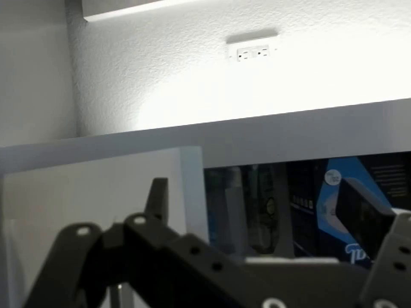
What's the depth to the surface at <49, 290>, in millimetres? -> 81 mm
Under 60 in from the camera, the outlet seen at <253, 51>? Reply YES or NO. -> YES
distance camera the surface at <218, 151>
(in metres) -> 0.384 m
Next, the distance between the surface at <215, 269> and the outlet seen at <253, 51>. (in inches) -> 26.1 in
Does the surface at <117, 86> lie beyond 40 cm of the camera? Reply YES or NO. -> YES
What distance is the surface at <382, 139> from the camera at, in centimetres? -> 35.4 cm
